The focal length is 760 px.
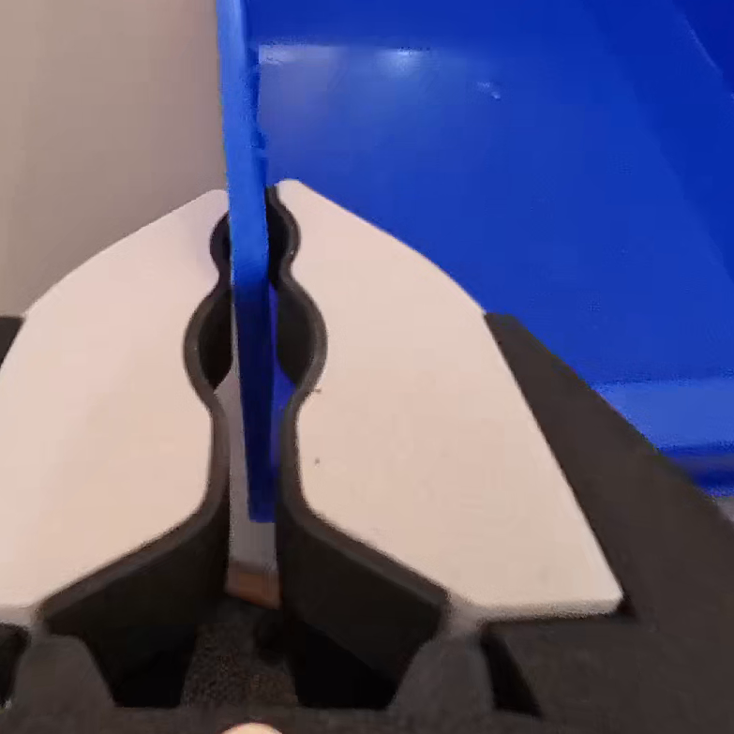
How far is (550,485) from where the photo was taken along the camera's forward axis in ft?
0.259

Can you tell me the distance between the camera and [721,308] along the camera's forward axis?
239 mm

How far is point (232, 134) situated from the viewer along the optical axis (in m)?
0.116

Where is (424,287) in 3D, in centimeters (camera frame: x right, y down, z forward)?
(0.7, -1.1, 10.1)

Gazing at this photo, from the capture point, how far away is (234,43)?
4.87 inches

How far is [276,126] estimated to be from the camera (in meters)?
0.240

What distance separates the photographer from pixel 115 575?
6.6cm

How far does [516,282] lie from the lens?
229mm

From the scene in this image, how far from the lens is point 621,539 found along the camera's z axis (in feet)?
0.248

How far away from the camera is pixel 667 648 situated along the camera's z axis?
0.068 metres
